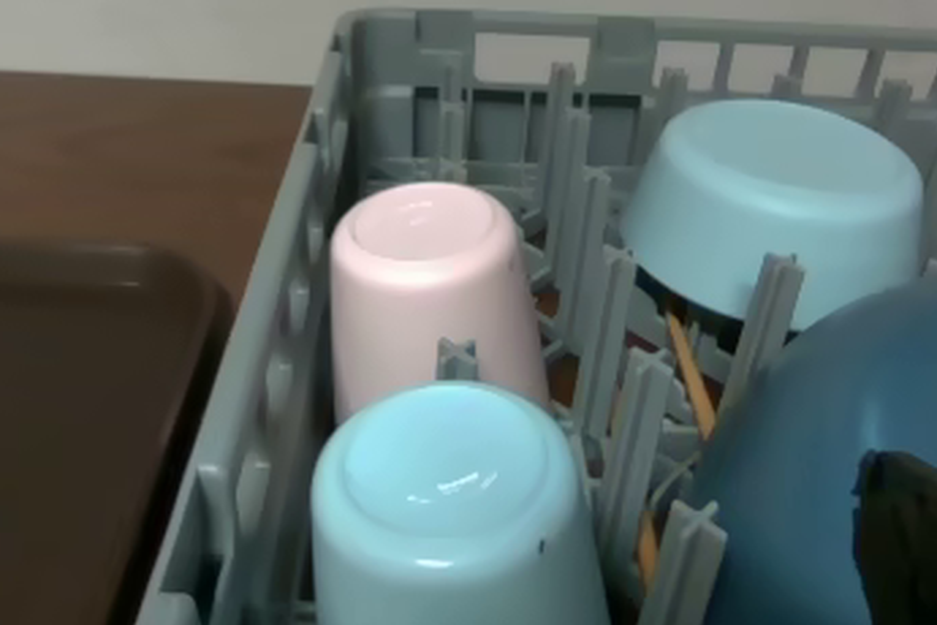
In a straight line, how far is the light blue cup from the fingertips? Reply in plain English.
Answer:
The gap from the gripper tips to the light blue cup is around 3.2 inches.
